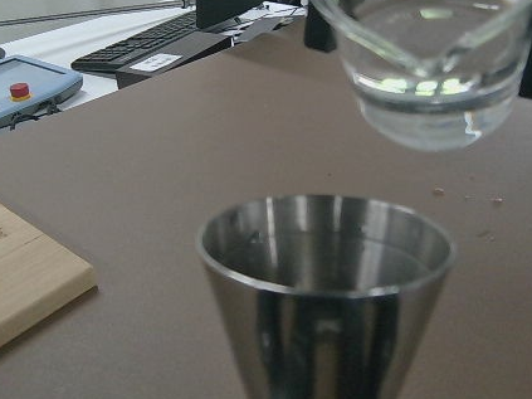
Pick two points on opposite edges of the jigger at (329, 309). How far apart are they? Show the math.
Physical span ≈ 3.6 cm
Edge pixels: (219, 309), (432, 309)
Span in pixels = 432 − 219 = 213 px
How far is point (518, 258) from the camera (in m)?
0.421
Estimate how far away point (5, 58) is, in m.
1.136
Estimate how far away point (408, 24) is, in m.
0.118
